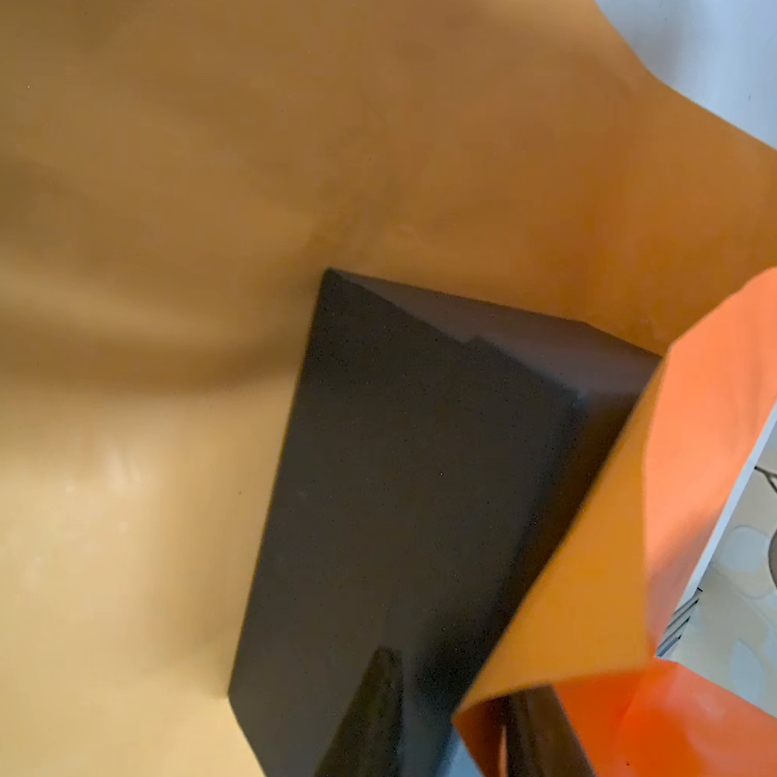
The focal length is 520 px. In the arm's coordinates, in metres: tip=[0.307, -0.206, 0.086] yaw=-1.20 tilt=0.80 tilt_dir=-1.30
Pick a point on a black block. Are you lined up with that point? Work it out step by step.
Black block: at (462, 405)
Where the gripper would land if lowered vertically: (407, 630)
Gap right in the picture ≈ 0.017 m
Gap up in the picture ≈ 0.042 m
Picture right, in the arm's axes = (cos(yaw), sin(yaw)) = (cos(-1.20), sin(-1.20)) = (0.362, -0.932)
Picture up, in the arm's axes = (-sin(yaw), cos(yaw)) = (0.932, 0.362)
Move = gap right × picture right + gap up × picture up = 0.017 × (0.362, -0.932) + 0.042 × (0.932, 0.362) = (0.045, -0.001) m
New position = tip + move = (0.307, -0.206) + (0.045, -0.001) = (0.352, -0.207) m
Distance to move = √(0.045² + (-0.001)²) = 0.045 m
Lined up (within 0.02 m)? 0.045 ≥ 0.02, so no
